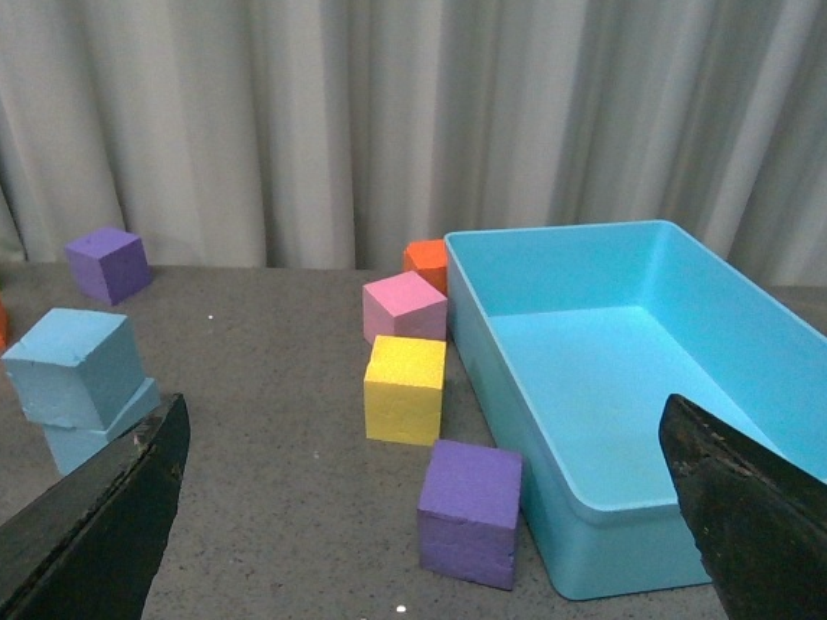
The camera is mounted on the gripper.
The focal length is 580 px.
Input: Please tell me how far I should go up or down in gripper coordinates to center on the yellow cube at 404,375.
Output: down: 8.2 in
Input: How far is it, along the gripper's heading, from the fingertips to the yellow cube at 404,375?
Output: 10.3 in
